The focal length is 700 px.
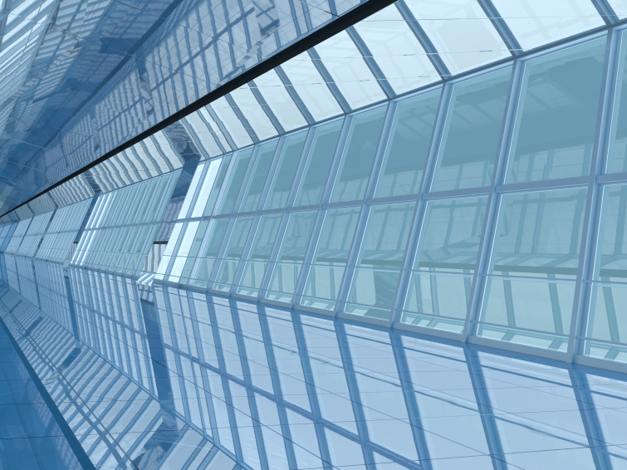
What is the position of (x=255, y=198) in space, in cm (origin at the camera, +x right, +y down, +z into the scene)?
(-324, -200, 4035)

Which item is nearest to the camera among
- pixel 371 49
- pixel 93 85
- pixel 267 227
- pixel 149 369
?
pixel 149 369

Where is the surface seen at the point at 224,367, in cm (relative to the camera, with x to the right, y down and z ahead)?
(-88, 123, 753)

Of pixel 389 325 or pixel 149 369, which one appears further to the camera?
pixel 389 325

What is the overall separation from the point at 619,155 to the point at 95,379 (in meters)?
51.5

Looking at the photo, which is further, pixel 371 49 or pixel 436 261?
pixel 436 261

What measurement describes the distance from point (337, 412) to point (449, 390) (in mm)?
1583

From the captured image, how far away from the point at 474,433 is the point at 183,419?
1.91 meters

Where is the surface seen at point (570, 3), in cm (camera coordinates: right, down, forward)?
(308, -267, 809)

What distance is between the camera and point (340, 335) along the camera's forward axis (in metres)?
11.3

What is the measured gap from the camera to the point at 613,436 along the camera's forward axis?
5.43m

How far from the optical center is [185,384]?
6491mm

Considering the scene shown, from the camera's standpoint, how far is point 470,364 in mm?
8770

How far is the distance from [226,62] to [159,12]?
62.6 inches

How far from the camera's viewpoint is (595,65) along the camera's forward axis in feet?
170

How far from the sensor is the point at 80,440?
4483mm

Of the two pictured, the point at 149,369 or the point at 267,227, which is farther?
the point at 267,227

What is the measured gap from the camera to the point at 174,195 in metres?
25.6

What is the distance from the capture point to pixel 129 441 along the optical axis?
453 centimetres

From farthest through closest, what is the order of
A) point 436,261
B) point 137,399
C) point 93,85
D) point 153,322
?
point 436,261 > point 93,85 > point 153,322 > point 137,399

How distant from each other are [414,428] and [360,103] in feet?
35.5

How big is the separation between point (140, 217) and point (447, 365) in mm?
48689

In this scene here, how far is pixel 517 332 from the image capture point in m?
46.8
